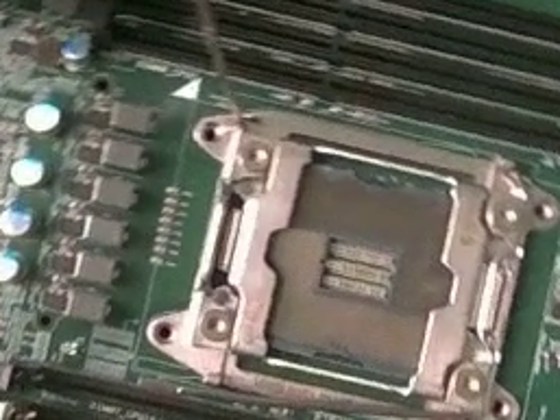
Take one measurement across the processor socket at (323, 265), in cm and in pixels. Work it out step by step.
True span ~ 8.4 cm
Edge pixels: (204, 239), (509, 306)
Span in the image = sqrt((509 - 204)**2 + (306 - 239)**2) = 312 px
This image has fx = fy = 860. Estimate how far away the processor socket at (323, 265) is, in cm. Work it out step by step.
Depth = focal length * true span / span in the image = 860 * 8.4 / 312 = 23.2 cm
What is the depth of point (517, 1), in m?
0.239
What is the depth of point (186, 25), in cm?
23.5
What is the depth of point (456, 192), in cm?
23.2
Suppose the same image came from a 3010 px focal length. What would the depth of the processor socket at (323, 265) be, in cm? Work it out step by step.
Depth = focal length * true span / span in the image = 3010 * 8.4 / 312 = 81.0 cm
